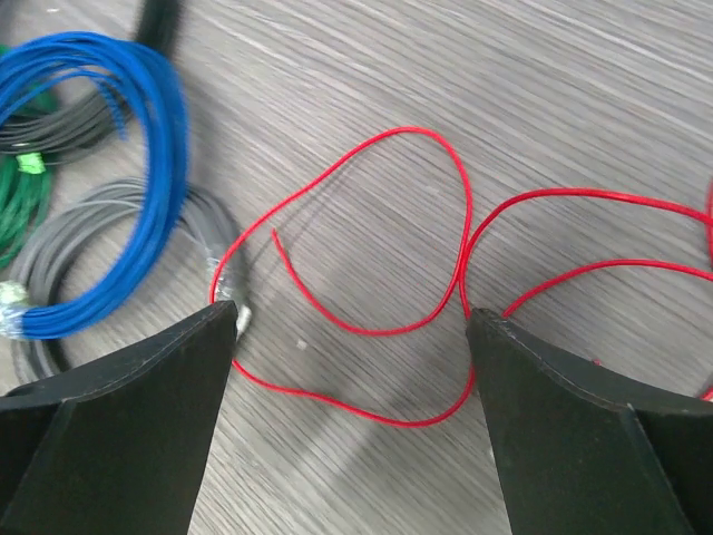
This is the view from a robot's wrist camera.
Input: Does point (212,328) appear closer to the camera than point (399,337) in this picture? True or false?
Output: True.
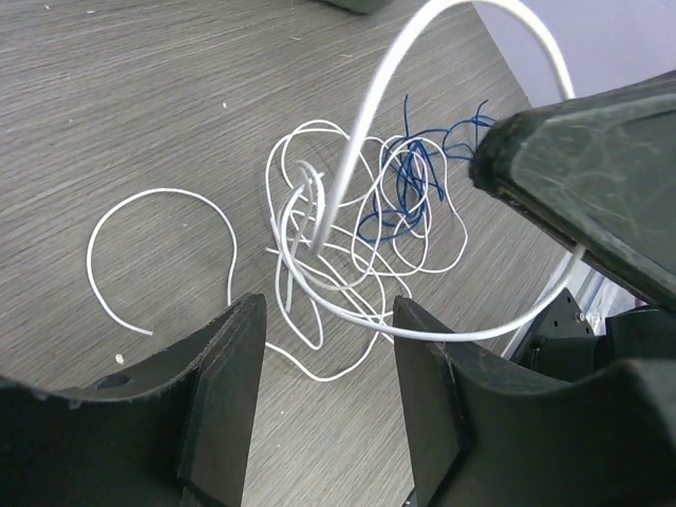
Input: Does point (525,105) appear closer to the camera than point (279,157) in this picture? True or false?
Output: False.
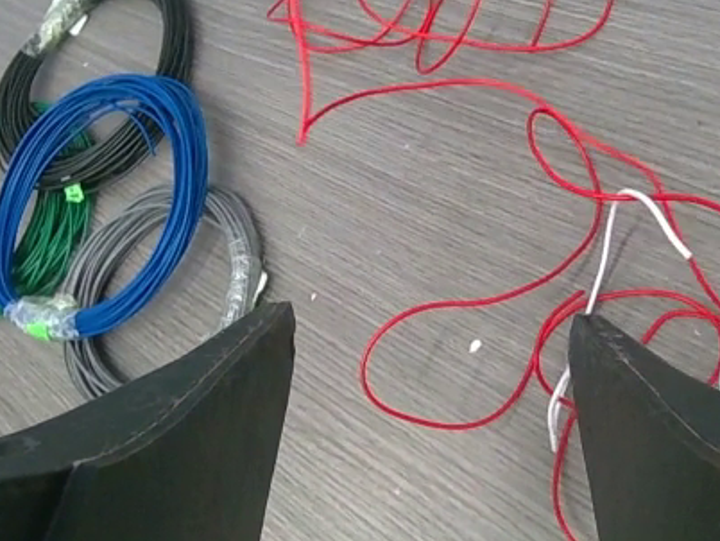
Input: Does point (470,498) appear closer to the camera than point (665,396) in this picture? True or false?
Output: False.
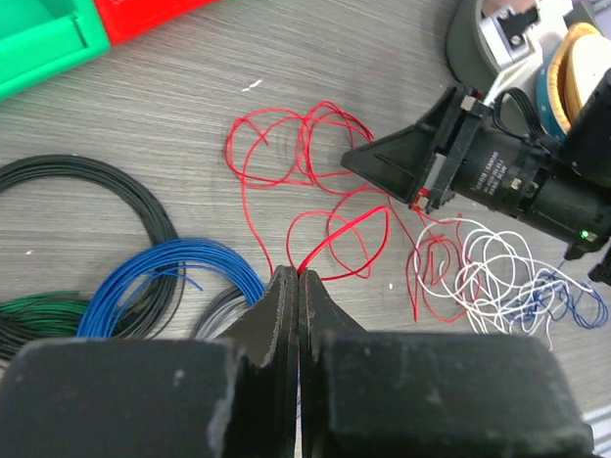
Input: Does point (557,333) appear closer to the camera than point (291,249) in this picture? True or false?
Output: False.
